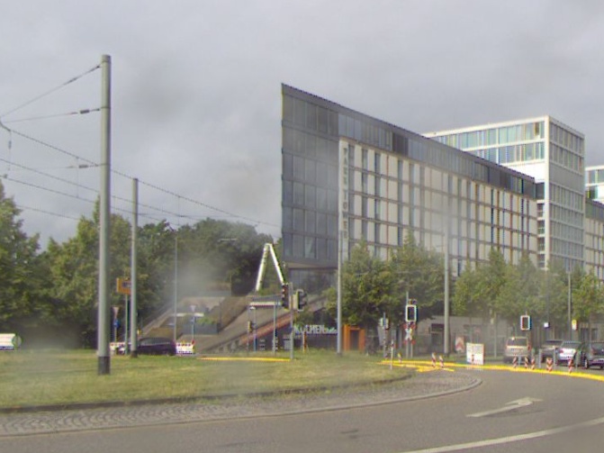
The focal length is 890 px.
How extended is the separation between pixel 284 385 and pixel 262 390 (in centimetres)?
99

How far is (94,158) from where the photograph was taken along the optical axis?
85.0 feet

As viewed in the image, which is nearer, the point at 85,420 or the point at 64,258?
the point at 85,420

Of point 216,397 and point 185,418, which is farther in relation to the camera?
point 216,397

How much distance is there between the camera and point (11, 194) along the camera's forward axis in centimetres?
7324

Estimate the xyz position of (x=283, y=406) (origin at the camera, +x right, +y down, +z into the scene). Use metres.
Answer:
(-0.29, 2.88, 14.58)

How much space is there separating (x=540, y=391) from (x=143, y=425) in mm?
25768

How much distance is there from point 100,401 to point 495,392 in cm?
2665

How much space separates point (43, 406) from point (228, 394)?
11.6 feet

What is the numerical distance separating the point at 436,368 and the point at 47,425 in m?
23.7

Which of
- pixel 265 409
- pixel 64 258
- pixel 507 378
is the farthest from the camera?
pixel 64 258

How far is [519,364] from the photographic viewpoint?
37792 mm

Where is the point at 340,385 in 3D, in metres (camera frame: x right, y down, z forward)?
(0.84, 3.20, 18.27)

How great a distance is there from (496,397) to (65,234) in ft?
151

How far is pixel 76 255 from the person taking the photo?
2796 inches

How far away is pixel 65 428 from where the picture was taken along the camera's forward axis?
1161 cm

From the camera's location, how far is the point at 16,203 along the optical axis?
72.2 m

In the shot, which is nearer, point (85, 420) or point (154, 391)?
point (85, 420)

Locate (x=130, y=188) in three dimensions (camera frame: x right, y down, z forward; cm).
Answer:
(-836, -171, 4485)

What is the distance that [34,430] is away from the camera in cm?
1124

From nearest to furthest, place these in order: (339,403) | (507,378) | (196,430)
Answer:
(196,430), (339,403), (507,378)

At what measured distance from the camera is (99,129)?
25.8m

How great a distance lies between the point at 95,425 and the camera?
39.3 feet
